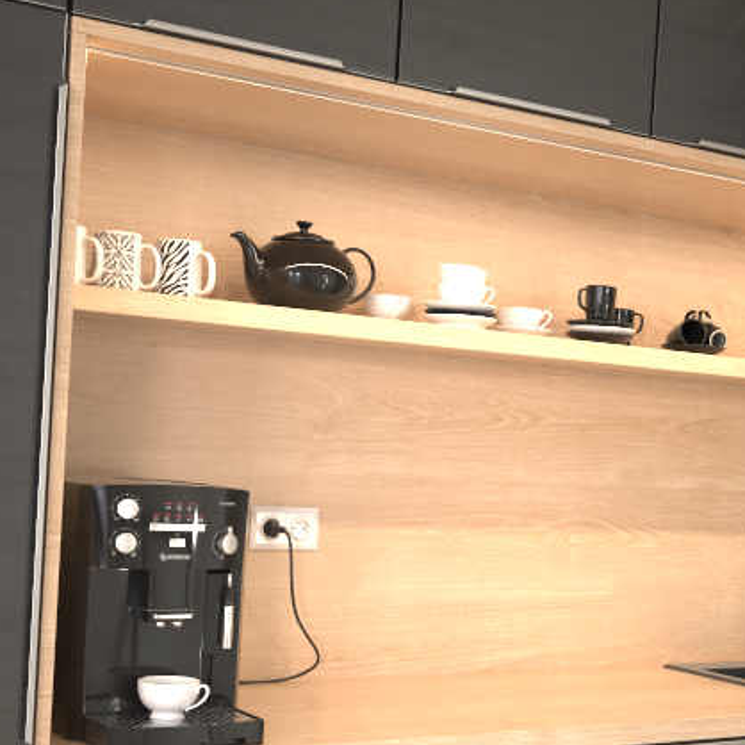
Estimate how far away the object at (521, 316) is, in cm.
329.9
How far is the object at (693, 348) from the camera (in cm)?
350.3
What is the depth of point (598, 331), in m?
3.301
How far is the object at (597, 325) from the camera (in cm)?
331.4
